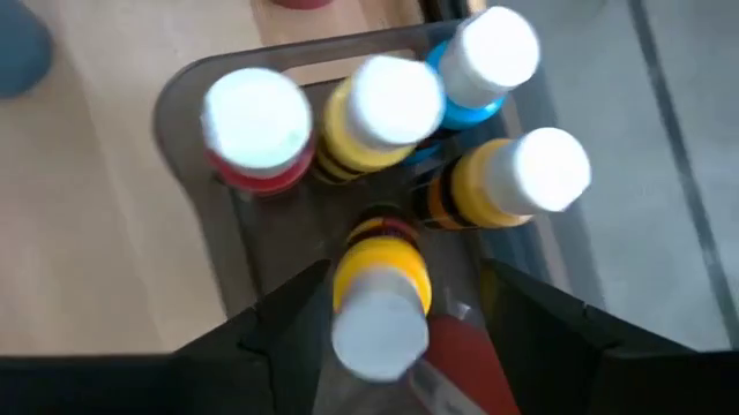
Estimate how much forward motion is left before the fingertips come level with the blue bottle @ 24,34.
0.083m
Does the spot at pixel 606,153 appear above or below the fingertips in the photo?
above
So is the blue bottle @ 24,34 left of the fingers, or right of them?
left
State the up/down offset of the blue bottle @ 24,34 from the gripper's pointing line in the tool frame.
0.070m up
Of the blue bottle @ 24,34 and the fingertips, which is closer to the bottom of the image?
the fingertips
